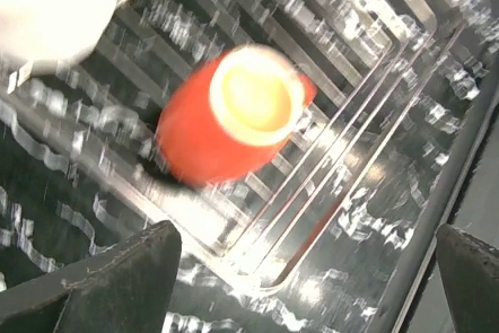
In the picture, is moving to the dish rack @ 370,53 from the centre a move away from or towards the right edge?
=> Towards
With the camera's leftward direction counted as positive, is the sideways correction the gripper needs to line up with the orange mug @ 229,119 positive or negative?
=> Positive
